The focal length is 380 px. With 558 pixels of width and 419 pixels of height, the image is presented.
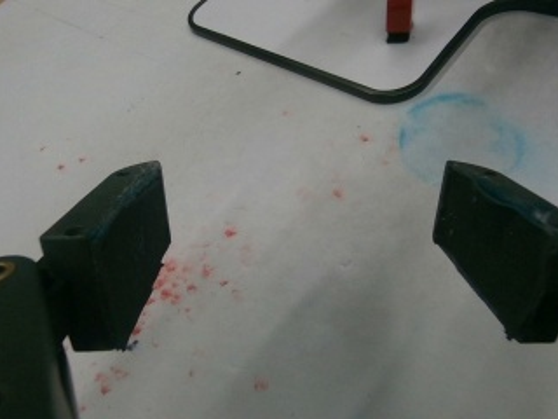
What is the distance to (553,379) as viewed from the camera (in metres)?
0.103

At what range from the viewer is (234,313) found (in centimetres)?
13.5

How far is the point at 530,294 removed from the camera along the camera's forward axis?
6.7 cm

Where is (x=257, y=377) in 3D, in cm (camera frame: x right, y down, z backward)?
(-0.7, 5.4, -12.2)

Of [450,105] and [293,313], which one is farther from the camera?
[450,105]

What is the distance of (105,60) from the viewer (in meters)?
0.243

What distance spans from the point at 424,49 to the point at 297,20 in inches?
2.92

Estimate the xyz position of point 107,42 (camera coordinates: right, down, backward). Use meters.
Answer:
(-0.115, -0.112, -0.254)

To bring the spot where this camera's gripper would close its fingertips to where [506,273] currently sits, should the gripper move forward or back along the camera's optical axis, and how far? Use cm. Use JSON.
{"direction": "back", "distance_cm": 3.6}

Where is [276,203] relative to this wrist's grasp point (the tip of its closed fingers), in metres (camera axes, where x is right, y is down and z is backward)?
(-0.007, 0.002, -0.047)

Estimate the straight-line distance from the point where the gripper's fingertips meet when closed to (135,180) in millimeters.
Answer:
44

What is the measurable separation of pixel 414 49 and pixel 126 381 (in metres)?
0.183

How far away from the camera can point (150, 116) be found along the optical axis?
0.202 m

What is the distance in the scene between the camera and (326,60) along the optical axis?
0.611 feet

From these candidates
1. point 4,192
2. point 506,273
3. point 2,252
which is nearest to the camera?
point 506,273

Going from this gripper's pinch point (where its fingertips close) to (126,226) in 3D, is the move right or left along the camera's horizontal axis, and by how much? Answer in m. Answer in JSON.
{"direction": "left", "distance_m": 0.040}

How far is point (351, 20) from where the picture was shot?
19.7cm

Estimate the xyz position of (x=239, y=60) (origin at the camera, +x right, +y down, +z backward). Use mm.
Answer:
(-22, -82, -209)

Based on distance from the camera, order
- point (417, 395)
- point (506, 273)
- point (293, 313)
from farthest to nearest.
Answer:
point (293, 313), point (417, 395), point (506, 273)

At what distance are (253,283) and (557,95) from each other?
0.141m

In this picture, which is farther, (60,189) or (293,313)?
(60,189)

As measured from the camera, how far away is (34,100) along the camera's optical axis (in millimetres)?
240

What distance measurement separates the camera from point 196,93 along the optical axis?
0.203m

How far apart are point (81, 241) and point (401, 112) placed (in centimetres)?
13.6

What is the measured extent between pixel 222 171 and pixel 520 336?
0.129m

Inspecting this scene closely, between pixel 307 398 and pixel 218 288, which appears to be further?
pixel 218 288
